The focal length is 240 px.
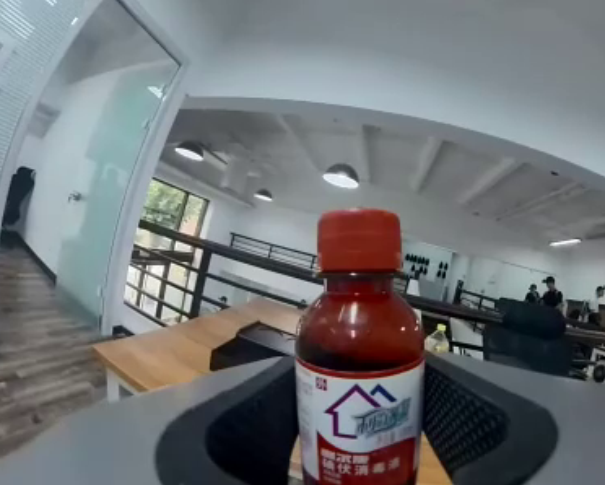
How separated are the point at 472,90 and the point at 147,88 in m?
2.699

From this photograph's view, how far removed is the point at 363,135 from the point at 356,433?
16.305 feet

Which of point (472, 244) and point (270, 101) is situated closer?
point (270, 101)

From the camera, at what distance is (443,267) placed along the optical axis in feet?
22.982

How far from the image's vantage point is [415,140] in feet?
14.012

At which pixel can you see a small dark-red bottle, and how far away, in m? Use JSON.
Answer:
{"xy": [356, 373], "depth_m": 0.067}

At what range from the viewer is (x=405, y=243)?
24.543 feet

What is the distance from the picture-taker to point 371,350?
67 mm

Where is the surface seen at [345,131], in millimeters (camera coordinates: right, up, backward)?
(818, 2264, -4626)

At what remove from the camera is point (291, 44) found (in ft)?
6.016

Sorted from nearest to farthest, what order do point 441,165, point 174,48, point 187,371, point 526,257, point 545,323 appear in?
point 187,371 < point 545,323 < point 174,48 < point 441,165 < point 526,257

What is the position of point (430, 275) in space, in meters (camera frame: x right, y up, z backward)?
(4.052, -1.122, -7.145)

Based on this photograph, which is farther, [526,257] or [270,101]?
[526,257]

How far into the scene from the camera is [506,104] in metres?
1.214

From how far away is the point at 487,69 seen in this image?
1.276m

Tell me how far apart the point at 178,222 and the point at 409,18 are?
287.88 inches

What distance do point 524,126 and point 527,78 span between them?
497 millimetres

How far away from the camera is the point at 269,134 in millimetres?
5423
